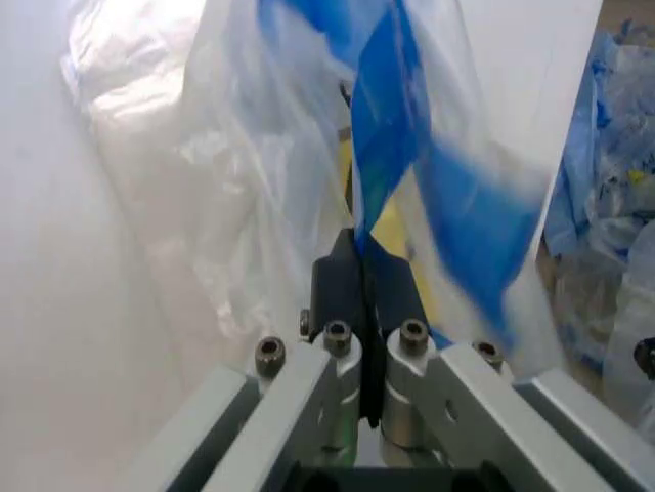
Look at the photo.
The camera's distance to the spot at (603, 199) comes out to 28.7 in.
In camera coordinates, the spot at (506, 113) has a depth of 17.6 in.
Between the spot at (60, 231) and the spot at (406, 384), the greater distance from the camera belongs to the spot at (60, 231).
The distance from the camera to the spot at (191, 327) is 10.1 in.
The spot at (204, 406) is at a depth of 2.8 in.
